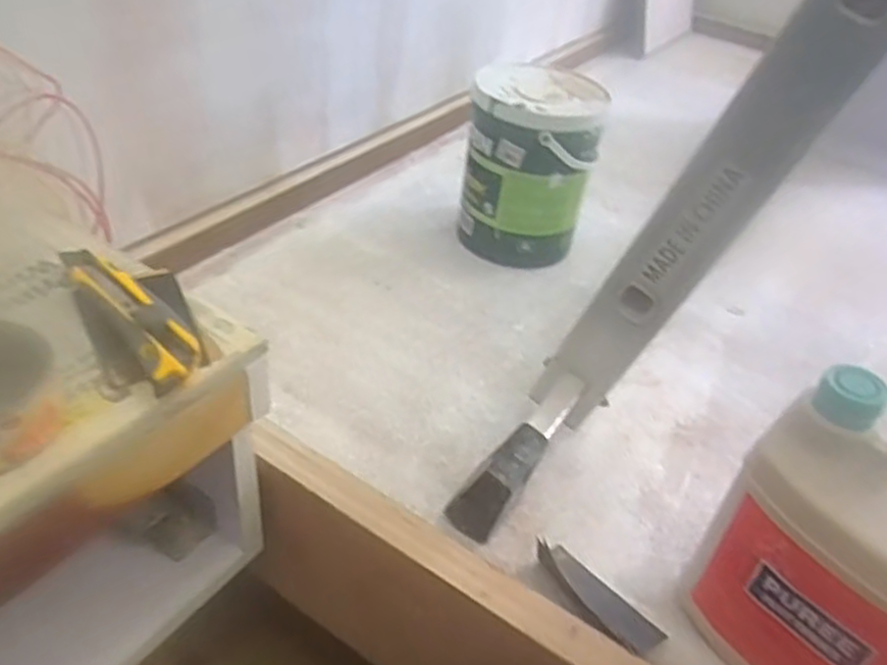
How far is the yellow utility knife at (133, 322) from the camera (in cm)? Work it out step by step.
Edge pixels: (59, 254), (207, 362)
Real size across the line of sight ~ 12.5 cm
Apparent size = sqrt((207 - 59)**2 + (362 - 254)**2) = 183 px
Focal length ~ 720 px
Distance = focal length * real size / apparent size = 720 * 12.5 / 183 = 49.2 cm
